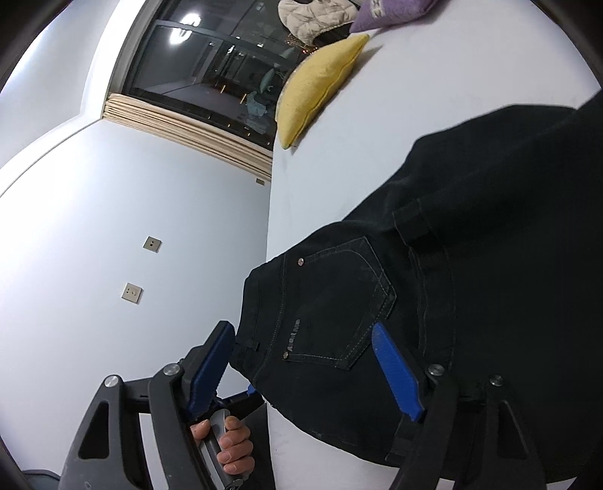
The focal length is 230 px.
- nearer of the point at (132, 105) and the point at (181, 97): point at (132, 105)
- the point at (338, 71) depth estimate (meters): 0.5
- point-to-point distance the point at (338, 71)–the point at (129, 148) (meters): 2.1
